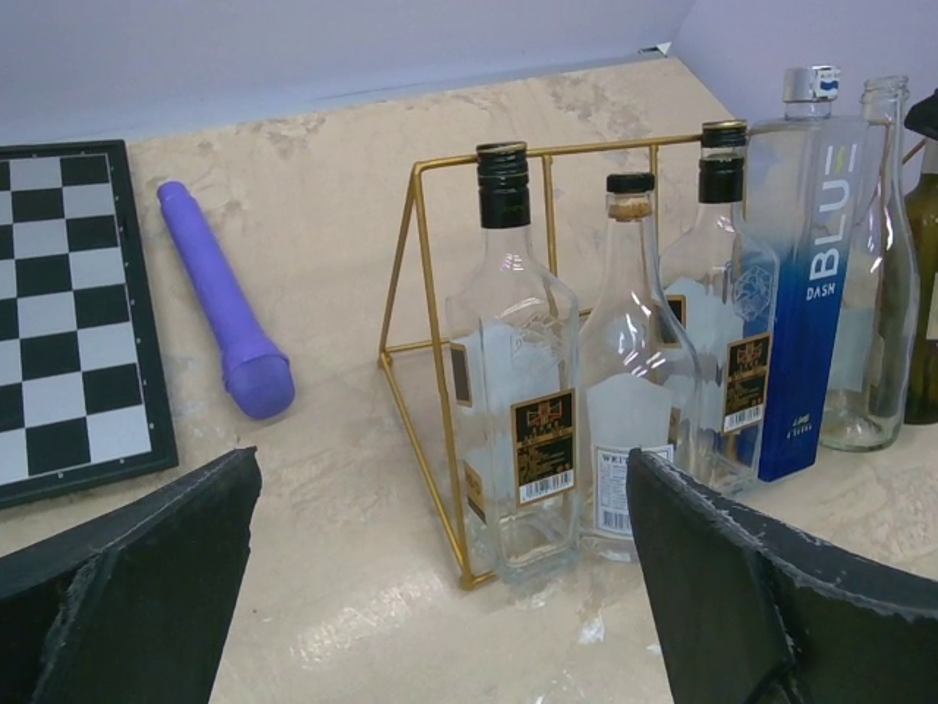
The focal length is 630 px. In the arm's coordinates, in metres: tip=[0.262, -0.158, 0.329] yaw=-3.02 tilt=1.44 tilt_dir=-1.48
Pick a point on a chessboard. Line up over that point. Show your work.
Chessboard: pixel (6, 396)
Spot straight below the gripper: (352, 661)
Error right in the picture ≈ -0.246 m
Error up in the picture ≈ 0.147 m
Picture right, in the arm's axes = (cos(yaw), sin(yaw)) = (cos(-3.02), sin(-3.02)) = (-0.993, -0.121)
Picture up, in the arm's axes = (-sin(yaw), cos(yaw)) = (0.121, -0.993)
Move = error right × picture right + error up × picture up = -0.246 × (-0.993, -0.121) + 0.147 × (0.121, -0.993) = (0.262, -0.116) m
Goal = tip + move = (0.262, -0.158) + (0.262, -0.116) = (0.524, -0.274) m
Distance to move = √(0.262² + (-0.116)²) = 0.287 m
Lined up before moving (within 0.02 m)? 0.287 ≥ 0.02, so no
